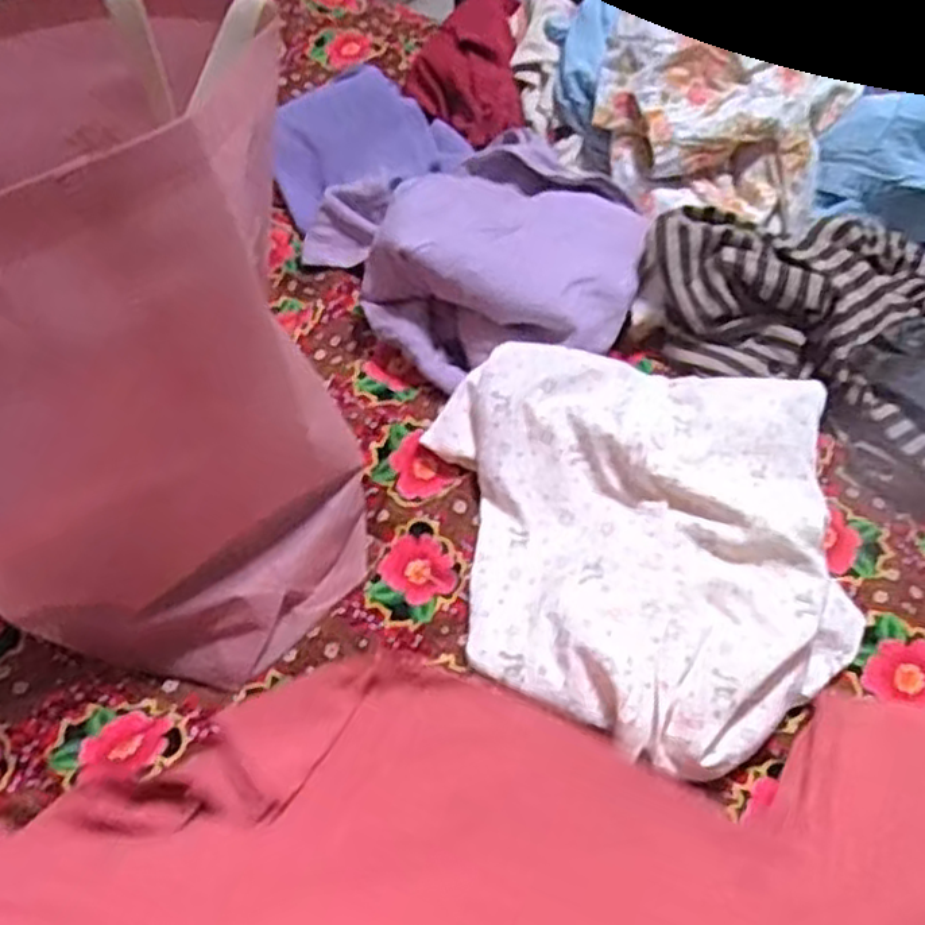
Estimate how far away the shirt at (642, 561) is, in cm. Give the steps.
Edge pixels: (468, 617), (864, 617)
Physical size ≈ 28.0 cm
Size in pixels = 864 - 468 = 396 px
Focal length ≈ 930 px
Depth = focal length · physical size / size in pixels = 930 · 28.0 / 396 = 65.8 cm
